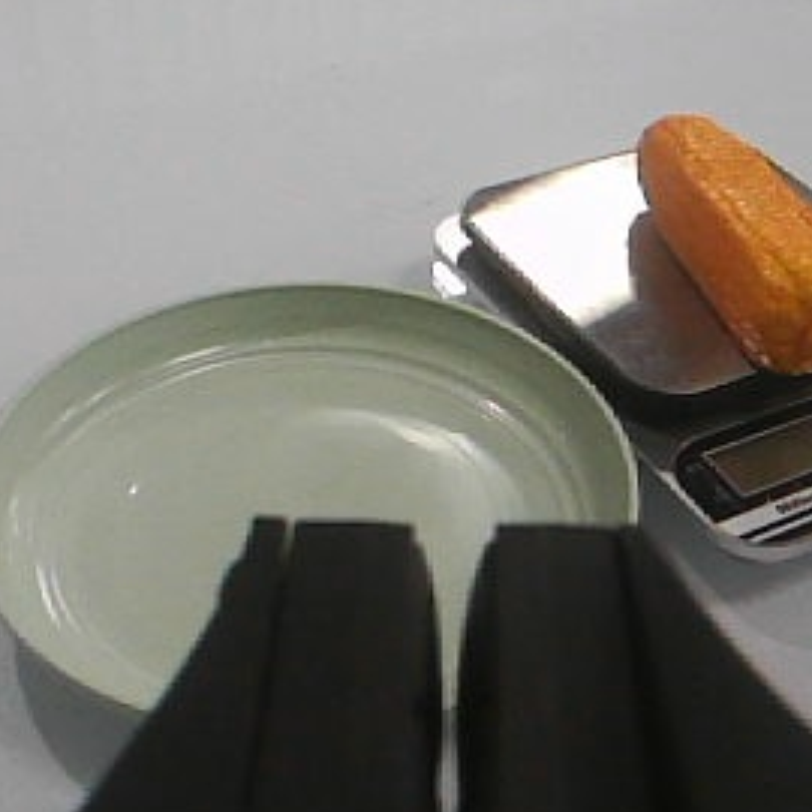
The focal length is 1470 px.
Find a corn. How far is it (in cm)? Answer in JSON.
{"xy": [756, 245], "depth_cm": 47.6}
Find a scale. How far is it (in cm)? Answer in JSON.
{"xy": [783, 461], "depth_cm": 46.7}
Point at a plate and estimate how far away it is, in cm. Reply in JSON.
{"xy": [302, 401], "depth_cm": 50.4}
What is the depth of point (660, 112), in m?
0.71
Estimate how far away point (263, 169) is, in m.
0.65
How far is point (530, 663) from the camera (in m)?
0.10
